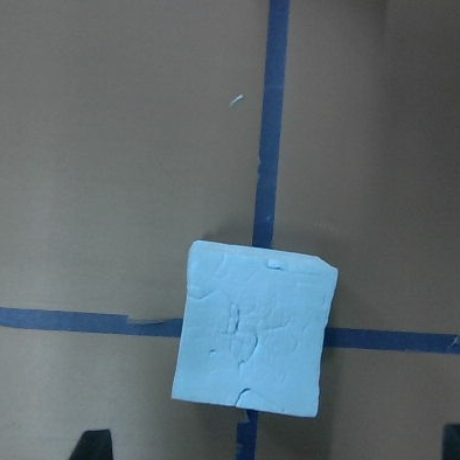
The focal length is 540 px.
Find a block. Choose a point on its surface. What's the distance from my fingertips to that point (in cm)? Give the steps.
Where the fingertips would meet: at (273, 439), depth ≈ 16.0 cm
Block: at (258, 301), depth ≈ 21.0 cm
Ahead = object depth − fingertip depth = 21.0 − 16.0 = 5.0 cm
Right of the fingertips ≈ -0.2 cm
Down from the fingertips ≈ -3.5 cm
Distance = √(ahead² + right² + down²) = √(5.0² + (-0.2)² + (-3.5)²) = 6.1 cm
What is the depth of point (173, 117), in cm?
26.3
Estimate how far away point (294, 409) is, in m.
0.212
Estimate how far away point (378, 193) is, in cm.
26.6
